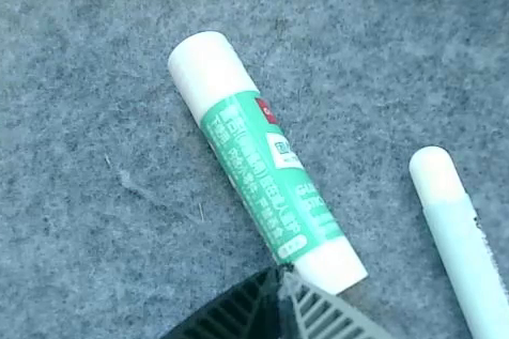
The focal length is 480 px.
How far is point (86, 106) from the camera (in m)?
0.165
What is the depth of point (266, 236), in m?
0.136
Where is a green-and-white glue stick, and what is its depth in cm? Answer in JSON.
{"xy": [301, 232], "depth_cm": 12.9}
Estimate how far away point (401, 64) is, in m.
0.142
